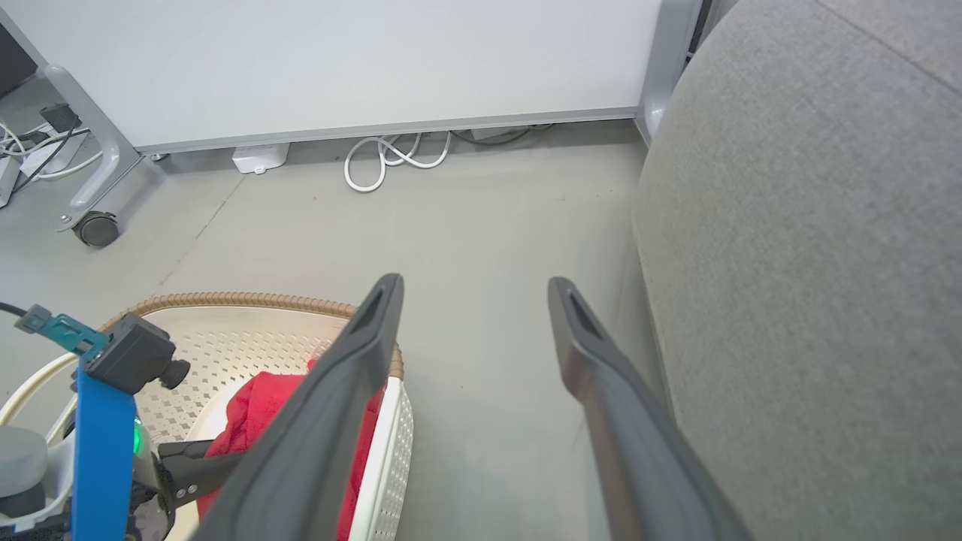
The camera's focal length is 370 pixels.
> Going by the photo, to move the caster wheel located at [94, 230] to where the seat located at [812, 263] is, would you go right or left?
Right
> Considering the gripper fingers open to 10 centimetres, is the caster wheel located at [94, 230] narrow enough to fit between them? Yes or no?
Yes
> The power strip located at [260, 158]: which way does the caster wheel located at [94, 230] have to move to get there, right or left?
Right
